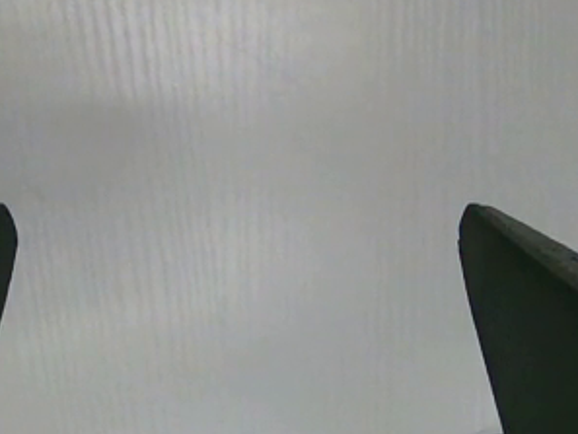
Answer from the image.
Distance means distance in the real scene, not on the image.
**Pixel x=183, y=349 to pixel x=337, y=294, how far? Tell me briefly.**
Roughly 0.062 metres.

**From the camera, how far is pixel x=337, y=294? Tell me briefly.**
I'd say 0.297 metres.

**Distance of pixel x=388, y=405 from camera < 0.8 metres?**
yes

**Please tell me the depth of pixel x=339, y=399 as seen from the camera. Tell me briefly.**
It's roughly 0.310 metres from the lens.

